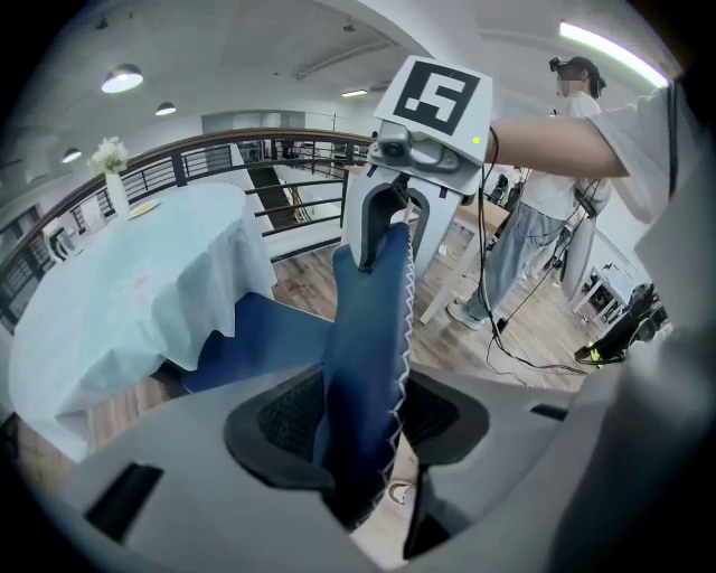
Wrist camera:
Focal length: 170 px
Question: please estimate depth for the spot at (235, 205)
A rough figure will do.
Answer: 35 centimeters

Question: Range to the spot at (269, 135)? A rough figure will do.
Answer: 83 centimeters

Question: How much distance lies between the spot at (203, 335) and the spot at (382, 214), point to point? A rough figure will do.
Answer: 34 centimeters

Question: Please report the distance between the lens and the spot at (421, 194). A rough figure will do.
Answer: 13 centimeters

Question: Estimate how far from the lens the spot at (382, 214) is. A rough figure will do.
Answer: 18 centimeters

